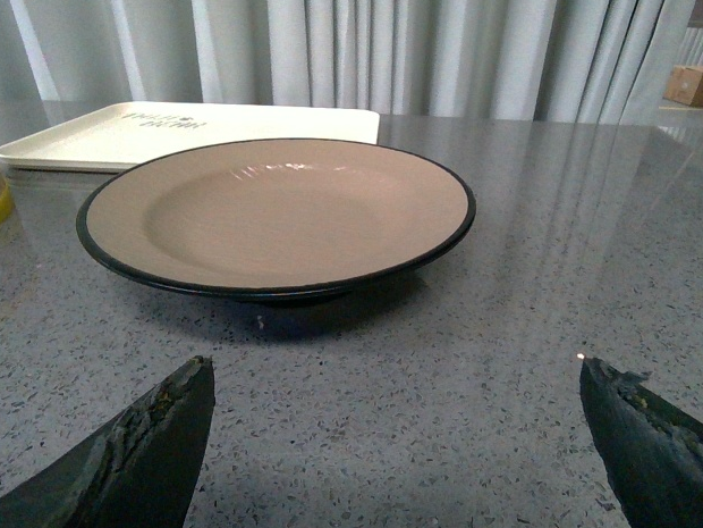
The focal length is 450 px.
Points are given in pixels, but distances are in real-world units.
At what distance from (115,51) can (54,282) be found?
0.595 metres

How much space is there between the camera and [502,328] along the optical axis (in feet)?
0.788

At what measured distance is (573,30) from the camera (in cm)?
64.0

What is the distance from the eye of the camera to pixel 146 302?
0.256 m

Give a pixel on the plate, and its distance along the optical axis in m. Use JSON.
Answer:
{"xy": [276, 214], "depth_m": 0.317}

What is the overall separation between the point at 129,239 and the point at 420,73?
589 millimetres

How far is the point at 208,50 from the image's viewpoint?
0.670 m

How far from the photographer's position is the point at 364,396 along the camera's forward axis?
0.196 metres

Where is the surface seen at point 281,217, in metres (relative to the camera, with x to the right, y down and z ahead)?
(-0.049, -0.032, 0.315)

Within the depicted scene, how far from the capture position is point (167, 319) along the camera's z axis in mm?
242

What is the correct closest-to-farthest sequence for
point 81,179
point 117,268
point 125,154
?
point 117,268
point 81,179
point 125,154

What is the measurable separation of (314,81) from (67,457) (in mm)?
703

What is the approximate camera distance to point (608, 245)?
0.328 metres

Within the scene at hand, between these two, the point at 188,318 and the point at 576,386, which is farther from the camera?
the point at 188,318

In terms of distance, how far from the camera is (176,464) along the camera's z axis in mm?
82

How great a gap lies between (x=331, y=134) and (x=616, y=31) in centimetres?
42.2

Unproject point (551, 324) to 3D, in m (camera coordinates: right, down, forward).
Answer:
(0.109, 0.033, 0.244)

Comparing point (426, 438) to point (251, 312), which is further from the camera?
point (251, 312)
